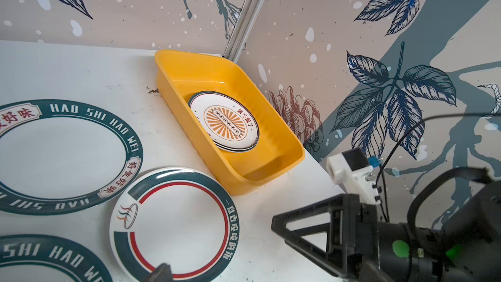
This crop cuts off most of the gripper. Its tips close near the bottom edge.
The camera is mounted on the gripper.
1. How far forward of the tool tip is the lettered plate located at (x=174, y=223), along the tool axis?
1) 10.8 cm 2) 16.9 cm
2)
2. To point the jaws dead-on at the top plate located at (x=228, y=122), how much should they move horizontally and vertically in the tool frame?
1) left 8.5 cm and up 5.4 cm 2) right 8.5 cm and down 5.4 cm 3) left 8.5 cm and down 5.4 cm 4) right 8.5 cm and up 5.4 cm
3)
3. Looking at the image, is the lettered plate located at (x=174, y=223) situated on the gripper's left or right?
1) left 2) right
1)
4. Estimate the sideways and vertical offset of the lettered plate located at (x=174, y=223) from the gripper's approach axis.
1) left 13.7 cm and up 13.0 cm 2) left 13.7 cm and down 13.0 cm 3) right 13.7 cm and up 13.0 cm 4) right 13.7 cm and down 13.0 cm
2)
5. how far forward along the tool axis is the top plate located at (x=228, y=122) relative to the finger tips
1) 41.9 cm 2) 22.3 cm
1)
